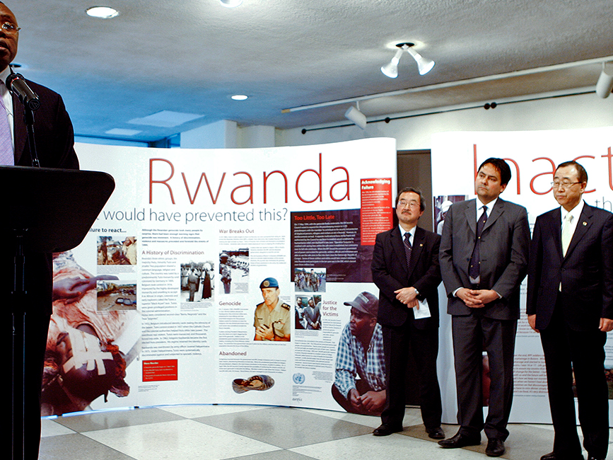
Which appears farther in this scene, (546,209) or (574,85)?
(574,85)

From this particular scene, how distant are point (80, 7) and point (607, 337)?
452 cm

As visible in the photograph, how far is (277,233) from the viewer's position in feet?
17.6

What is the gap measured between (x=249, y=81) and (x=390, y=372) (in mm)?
3994

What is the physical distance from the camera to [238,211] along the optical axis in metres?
5.42

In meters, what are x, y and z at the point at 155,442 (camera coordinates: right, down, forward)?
(-0.95, 1.34, 4.26)

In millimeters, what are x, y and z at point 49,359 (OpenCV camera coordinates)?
(-1909, 960, 4992)

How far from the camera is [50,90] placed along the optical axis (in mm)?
2007

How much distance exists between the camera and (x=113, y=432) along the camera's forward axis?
453 centimetres

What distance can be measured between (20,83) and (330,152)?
147 inches

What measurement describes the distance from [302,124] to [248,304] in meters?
5.14

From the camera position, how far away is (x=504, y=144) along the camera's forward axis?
16.4ft

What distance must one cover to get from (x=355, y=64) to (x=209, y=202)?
2.36 metres

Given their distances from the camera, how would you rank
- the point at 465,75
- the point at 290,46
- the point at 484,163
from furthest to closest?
the point at 465,75
the point at 290,46
the point at 484,163

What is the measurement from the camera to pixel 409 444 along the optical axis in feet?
14.1

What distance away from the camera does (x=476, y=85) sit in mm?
7590

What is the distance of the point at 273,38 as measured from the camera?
19.4ft

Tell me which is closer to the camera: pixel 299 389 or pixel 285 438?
pixel 285 438

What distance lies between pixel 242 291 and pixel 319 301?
628mm

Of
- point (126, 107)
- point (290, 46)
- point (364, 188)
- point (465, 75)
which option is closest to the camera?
point (364, 188)

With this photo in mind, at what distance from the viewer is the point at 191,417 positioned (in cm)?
498

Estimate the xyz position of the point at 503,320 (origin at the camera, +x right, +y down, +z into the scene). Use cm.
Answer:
(118, 54, 414)

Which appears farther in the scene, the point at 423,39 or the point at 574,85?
the point at 574,85
